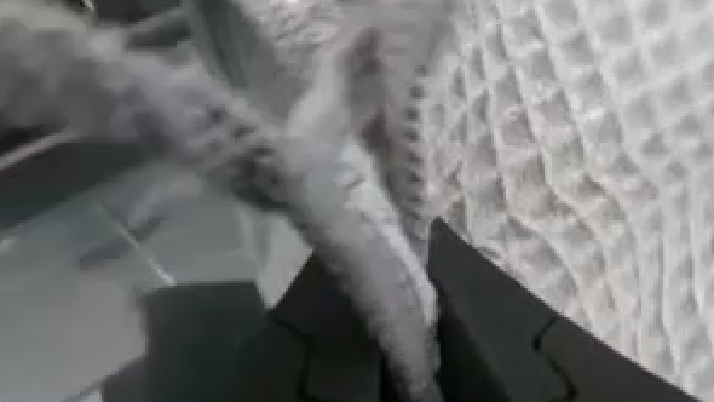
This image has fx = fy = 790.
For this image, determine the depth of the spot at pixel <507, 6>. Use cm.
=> 11.8
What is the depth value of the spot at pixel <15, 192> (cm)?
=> 27.9
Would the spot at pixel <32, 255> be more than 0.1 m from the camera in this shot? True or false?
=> True.
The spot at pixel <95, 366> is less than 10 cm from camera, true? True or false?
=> False.
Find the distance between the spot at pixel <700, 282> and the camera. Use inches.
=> 5.7
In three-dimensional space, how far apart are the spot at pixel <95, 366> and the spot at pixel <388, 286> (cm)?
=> 20.9
